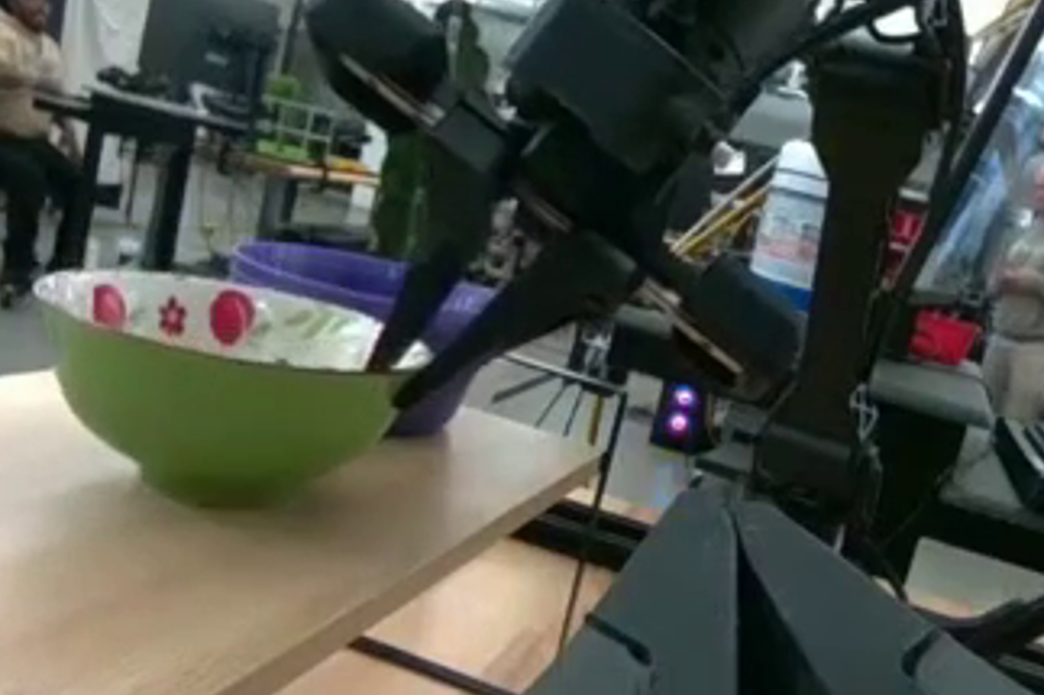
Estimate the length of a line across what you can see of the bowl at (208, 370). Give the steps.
Physical span ≈ 9.8 cm
Edges: (56, 366), (387, 423)
Span in the image = sqrt((387 - 56)^2 + (423 - 366)^2) = 336 px
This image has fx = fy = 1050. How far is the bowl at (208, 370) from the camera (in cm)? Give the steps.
Depth = focal length * physical span / span in the image = 1050 * 9.8 / 336 = 30.6 cm
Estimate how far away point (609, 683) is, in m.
0.066
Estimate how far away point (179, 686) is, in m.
0.234
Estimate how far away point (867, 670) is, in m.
0.069
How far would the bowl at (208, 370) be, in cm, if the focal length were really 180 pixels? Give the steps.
Depth = focal length * physical span / span in the image = 180 * 9.8 / 336 = 5.3 cm
